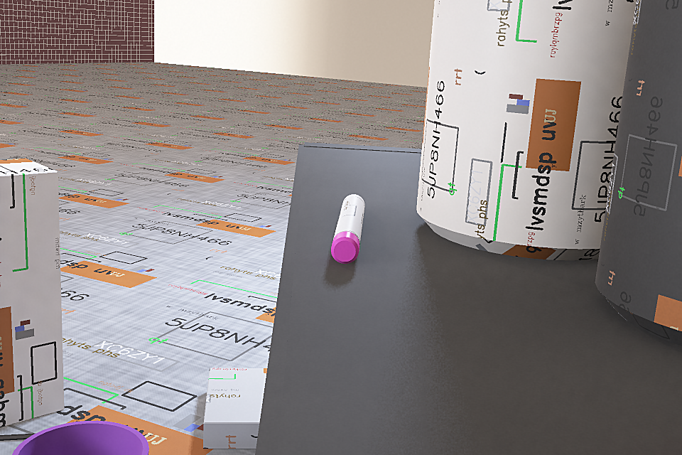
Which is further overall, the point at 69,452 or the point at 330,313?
the point at 69,452

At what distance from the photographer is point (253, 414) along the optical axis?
0.616 meters

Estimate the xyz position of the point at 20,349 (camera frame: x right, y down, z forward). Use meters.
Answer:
(-0.249, 0.095, 0.613)

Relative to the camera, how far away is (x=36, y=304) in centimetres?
61.3

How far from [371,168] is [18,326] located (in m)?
0.330

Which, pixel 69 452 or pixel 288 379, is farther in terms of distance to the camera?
pixel 69 452

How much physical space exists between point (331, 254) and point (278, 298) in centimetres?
5.0

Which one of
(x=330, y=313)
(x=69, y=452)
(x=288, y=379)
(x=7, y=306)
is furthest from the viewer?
(x=7, y=306)

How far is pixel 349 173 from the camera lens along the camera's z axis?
426mm

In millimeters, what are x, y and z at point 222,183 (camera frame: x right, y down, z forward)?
(-241, -90, 1604)

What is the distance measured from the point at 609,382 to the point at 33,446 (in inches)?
12.80

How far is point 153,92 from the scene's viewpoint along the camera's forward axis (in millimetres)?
3426

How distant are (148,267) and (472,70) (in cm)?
82.3

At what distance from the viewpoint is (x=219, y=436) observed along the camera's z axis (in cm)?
60.2

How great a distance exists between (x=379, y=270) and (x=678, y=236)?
94mm

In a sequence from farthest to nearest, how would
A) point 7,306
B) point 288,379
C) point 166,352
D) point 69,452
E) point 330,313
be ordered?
point 166,352, point 7,306, point 69,452, point 330,313, point 288,379

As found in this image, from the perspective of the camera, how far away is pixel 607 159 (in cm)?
26.9

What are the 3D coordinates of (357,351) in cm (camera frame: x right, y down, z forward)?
(0.4, 3.0, 19.0)

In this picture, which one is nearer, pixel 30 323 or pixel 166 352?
pixel 30 323

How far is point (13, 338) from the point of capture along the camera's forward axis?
60.7 cm

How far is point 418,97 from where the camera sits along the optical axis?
4110 mm

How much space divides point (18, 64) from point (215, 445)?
4570mm

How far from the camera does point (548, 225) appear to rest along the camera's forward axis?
0.892ft
